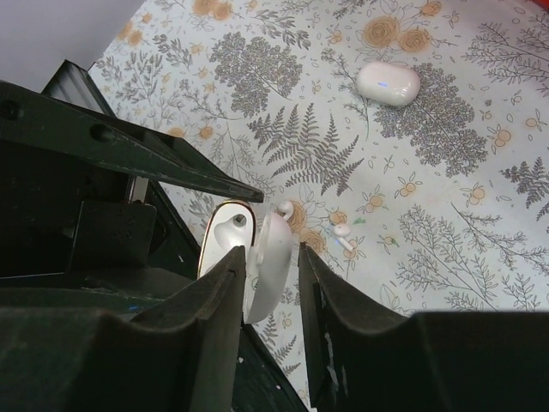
Estimate the camera's range to the spot at <493, 251>. 30.4 cm.
Estimate the camera's range to the spot at <47, 78>. 61.9 cm.
Estimate the camera's range to the spot at <273, 235>. 15.5 cm.
Estimate the camera's range to the spot at <527, 296>. 28.8 cm.
